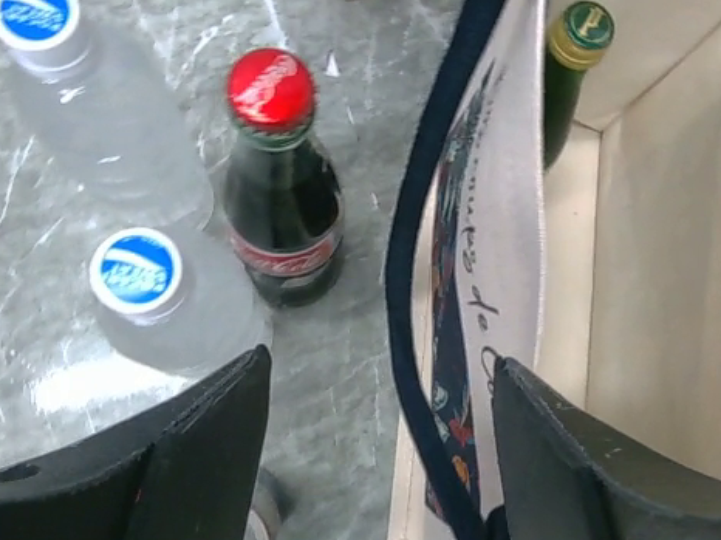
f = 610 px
From fingertips to the canvas bag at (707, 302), what's the distance?
24.4 centimetres.

How far ahead of the fingertips is the red-capped cola bottle, measured along the gripper's pointing direction?
9.6 centimetres.

So if I just push forward from here, do I pass within 3 centimetres of the red-capped cola bottle?
No.

